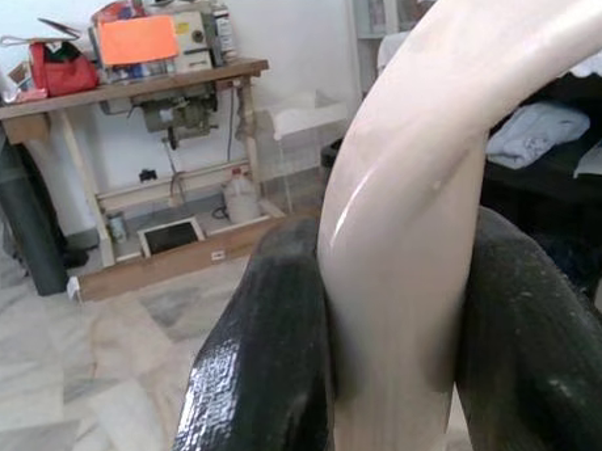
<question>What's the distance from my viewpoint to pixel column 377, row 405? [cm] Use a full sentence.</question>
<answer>From where the picture was taken, pixel column 377, row 405 is about 8.2 cm away.</answer>
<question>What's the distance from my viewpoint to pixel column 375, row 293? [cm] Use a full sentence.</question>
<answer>From where the picture was taken, pixel column 375, row 293 is about 6.8 cm away.</answer>
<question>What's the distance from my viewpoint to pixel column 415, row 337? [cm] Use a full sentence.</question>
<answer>From where the picture was taken, pixel column 415, row 337 is about 7.1 cm away.</answer>
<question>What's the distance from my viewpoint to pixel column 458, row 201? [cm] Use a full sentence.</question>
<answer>From where the picture was taken, pixel column 458, row 201 is about 6.3 cm away.</answer>
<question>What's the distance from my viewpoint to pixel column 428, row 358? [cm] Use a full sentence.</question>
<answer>From where the picture was taken, pixel column 428, row 358 is about 7.4 cm away.</answer>
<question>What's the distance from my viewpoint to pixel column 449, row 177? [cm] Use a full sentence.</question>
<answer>From where the picture was taken, pixel column 449, row 177 is about 6.0 cm away.</answer>
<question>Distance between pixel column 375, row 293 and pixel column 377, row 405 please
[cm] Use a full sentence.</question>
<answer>Between pixel column 375, row 293 and pixel column 377, row 405, the distance is 2.4 cm.</answer>
